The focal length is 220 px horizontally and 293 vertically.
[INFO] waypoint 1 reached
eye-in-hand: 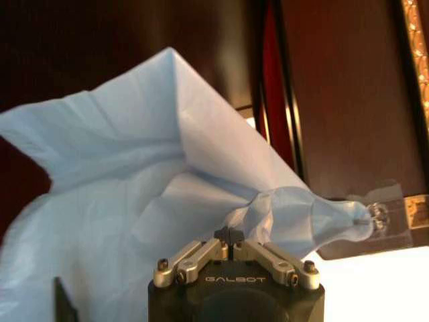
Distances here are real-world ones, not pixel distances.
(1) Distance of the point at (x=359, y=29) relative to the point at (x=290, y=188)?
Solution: ~173 mm.
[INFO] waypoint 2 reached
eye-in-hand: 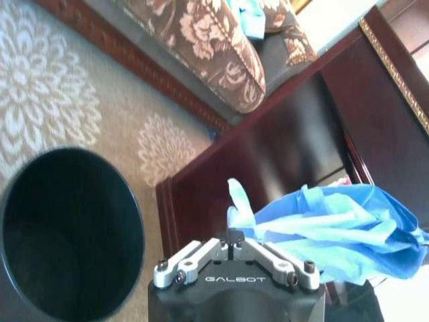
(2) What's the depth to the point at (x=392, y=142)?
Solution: ~510 mm.
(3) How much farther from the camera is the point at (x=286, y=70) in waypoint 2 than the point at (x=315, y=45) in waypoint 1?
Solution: 936 mm.
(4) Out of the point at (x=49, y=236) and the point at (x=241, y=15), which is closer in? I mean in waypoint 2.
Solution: The point at (x=49, y=236).
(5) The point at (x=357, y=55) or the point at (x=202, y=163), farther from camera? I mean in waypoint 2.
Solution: The point at (x=202, y=163).
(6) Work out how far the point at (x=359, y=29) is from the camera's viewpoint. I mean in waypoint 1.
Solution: ~264 mm.
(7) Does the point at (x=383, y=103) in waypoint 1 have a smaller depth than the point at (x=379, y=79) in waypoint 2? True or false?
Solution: True.
